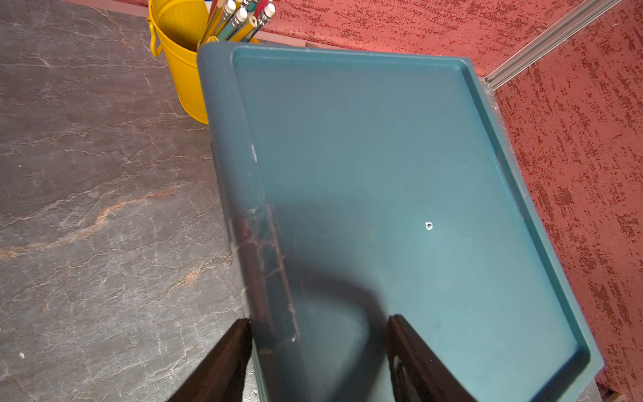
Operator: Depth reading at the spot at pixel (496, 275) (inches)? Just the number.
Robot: 5.0
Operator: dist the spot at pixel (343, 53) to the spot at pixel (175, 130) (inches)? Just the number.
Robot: 10.6
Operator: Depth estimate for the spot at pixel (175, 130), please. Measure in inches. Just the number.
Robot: 11.9
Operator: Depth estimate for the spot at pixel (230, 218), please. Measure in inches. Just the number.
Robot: 3.2
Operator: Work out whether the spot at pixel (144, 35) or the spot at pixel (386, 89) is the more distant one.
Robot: spot at pixel (144, 35)
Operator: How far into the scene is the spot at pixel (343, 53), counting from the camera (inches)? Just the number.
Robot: 5.0
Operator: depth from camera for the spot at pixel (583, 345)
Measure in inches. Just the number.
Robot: 5.3
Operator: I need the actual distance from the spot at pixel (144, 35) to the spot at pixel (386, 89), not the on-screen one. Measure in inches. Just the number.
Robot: 14.8
